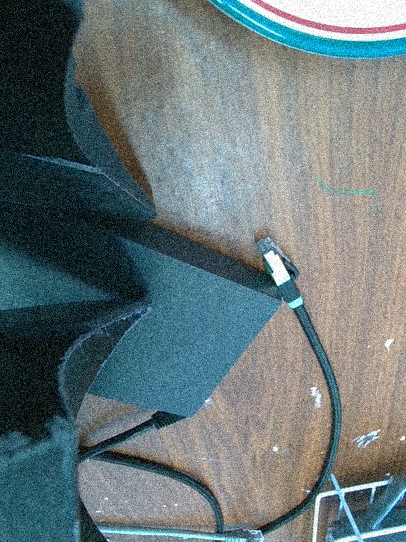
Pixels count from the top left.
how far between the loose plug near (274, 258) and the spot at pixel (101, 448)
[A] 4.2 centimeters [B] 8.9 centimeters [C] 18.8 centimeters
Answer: C
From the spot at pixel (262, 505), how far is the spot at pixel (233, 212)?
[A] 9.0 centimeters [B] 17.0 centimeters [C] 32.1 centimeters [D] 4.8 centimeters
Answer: C
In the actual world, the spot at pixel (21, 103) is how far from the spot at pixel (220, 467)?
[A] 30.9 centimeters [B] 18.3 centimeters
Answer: A
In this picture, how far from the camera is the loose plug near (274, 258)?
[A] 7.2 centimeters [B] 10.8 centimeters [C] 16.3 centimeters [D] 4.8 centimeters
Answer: C
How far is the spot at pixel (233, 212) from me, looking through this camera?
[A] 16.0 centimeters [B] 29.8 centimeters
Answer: A
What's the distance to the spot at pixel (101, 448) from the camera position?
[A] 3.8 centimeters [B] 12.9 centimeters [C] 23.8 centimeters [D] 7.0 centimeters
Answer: C
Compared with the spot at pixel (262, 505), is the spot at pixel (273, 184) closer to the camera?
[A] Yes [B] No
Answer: A
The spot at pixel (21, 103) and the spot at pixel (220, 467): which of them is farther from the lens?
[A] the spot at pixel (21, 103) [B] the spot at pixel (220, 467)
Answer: B
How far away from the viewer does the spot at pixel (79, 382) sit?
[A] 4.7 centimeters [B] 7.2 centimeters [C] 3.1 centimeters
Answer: B
